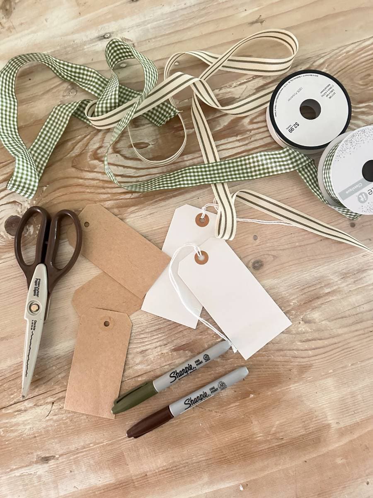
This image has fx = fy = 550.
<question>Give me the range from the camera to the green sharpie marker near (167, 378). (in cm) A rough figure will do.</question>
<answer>It's 54 cm away.</answer>
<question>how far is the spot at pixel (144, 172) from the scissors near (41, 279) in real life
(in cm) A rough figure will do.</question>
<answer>It's about 15 cm.</answer>
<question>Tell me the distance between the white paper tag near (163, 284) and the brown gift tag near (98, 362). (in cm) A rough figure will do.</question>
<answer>About 10 cm apart.</answer>
